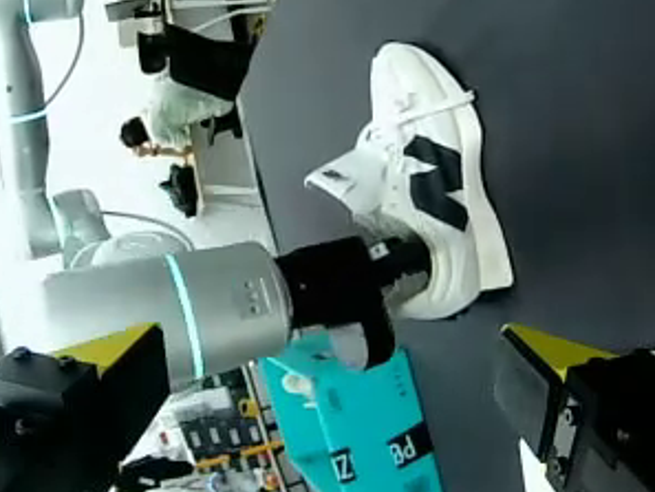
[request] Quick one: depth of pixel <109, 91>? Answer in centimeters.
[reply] 327.6 cm
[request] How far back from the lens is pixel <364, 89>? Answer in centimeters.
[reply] 61.9 cm
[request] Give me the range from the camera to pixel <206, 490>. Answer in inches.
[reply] 127.2 in
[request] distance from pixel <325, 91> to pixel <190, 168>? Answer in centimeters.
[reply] 248.3 cm
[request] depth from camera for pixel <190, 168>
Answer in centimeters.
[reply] 303.3 cm
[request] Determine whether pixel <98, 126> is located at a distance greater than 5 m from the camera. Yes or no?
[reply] No
